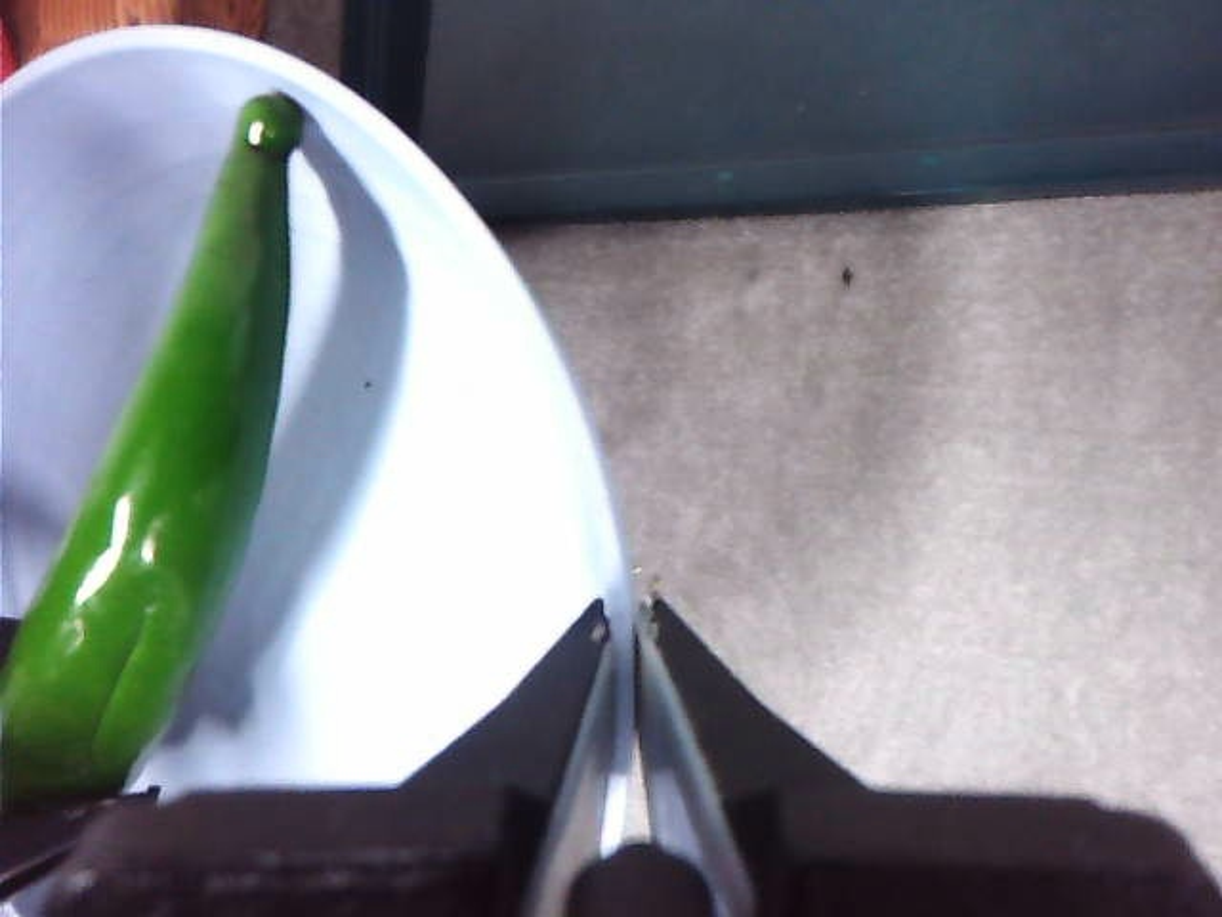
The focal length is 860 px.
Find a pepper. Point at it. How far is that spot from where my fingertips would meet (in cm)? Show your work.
Where the fingertips would meet: pixel (633, 662), depth ≈ 12.3 cm
Pepper: pixel (174, 480), depth ≈ 14.2 cm
Forward = object depth − fingertip depth = 14.2 − 12.3 = 1.9 cm
Right of the fingertips ≈ -7.5 cm
Down from the fingertips ≈ -2.6 cm
Distance = √(forward² + right² + down²) = √(1.9² + (-7.5)² + (-2.6)²) = 8.2 cm
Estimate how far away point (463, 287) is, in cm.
14.4
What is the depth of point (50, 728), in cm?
15.0
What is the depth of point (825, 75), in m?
0.209
